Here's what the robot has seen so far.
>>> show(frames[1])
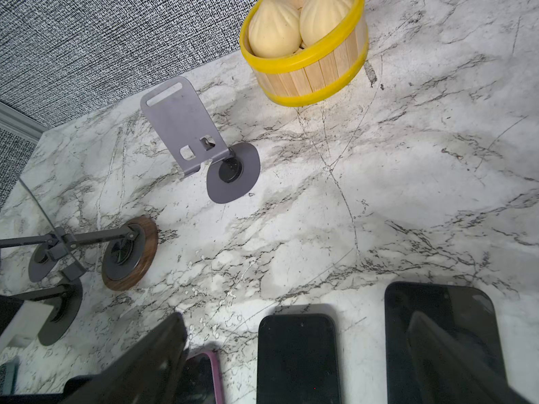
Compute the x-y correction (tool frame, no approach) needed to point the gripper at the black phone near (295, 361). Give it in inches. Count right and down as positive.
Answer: [-0.2, +4.4]
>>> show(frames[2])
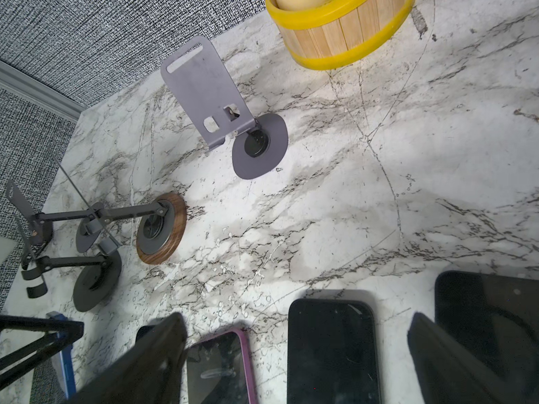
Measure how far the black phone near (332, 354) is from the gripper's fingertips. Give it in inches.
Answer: 4.1
